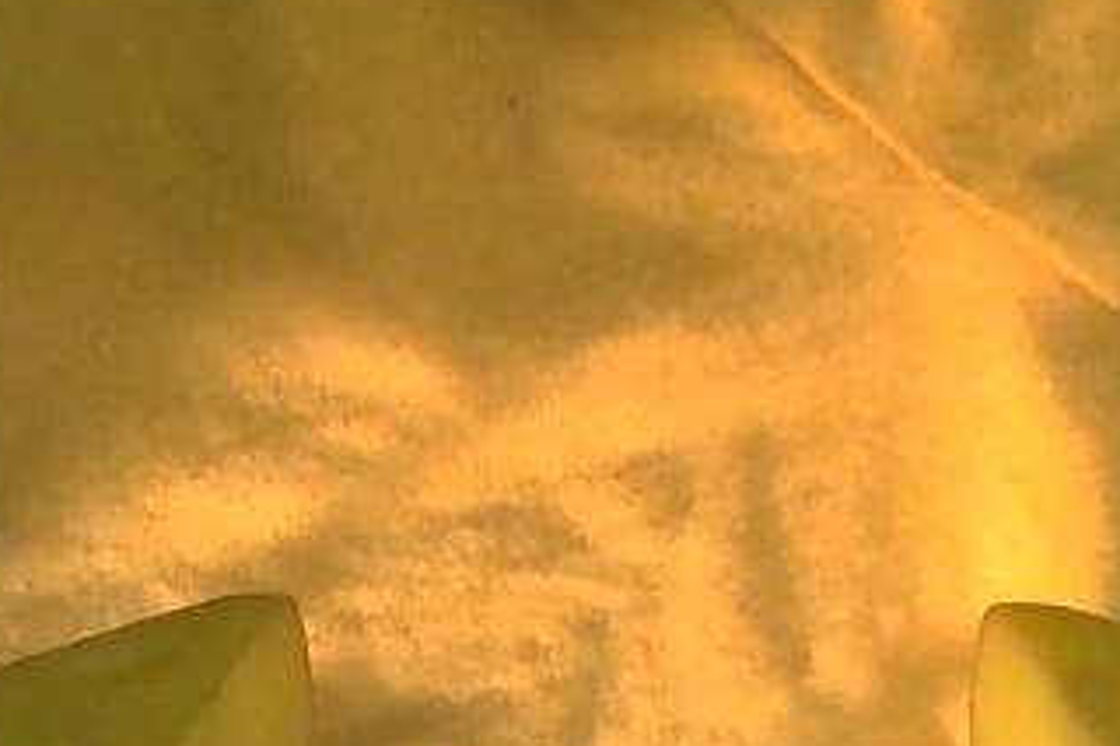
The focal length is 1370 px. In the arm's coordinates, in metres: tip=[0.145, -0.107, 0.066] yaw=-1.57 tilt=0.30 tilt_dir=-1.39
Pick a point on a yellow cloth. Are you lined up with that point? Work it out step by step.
Yellow cloth: pixel (656, 26)
Where the gripper would land: (479, 282)
Error right in the image ≈ 0.019 m
Error up in the image ≈ 0.027 m
Image right, in the arm's axes = (cos(yaw), sin(yaw)) = (cos(-1.57), sin(-1.57)) = (0.001, -1.000)
Image up, in the arm's axes = (-sin(yaw), cos(yaw)) = (1.000, 0.001)
Move = error right × image right + error up × image up = 0.019 × (0.001, -1.000) + 0.027 × (1.000, 0.001) = (0.027, -0.019) m
Goal = tip + move = (0.145, -0.107) + (0.027, -0.019) = (0.172, -0.126) m
Length of the move = √(0.027² + (-0.019)²) = 0.033 m
Lined up (within 0.02 m)? 0.033 ≥ 0.02, so no
